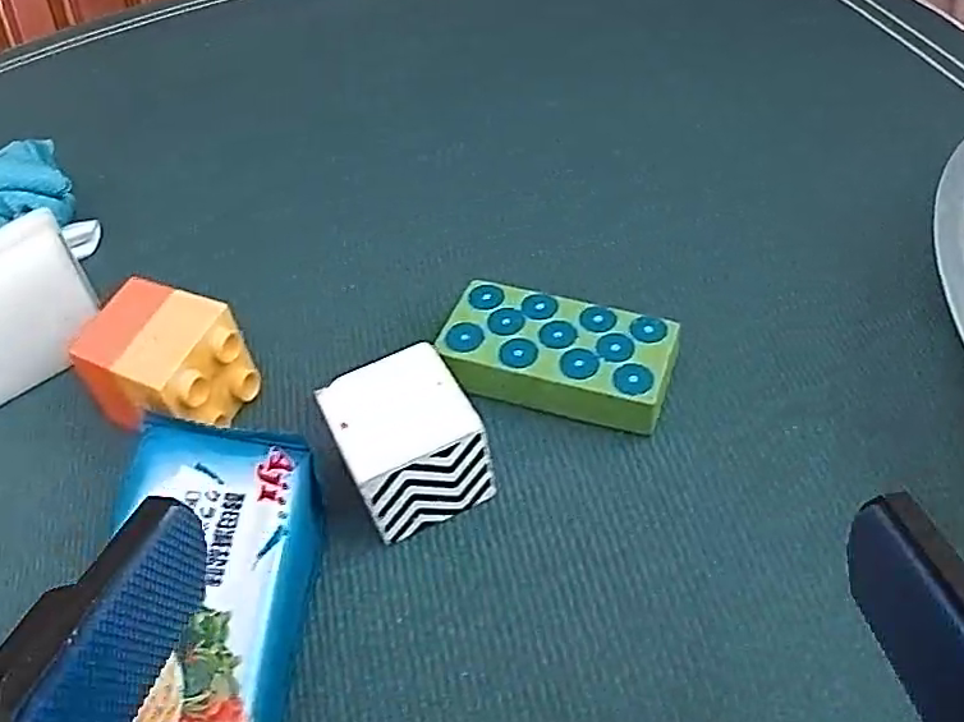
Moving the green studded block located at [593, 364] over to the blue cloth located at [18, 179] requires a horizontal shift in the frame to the left.
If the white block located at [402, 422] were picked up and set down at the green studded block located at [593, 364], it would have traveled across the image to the right.
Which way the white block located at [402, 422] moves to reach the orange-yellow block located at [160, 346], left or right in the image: left.
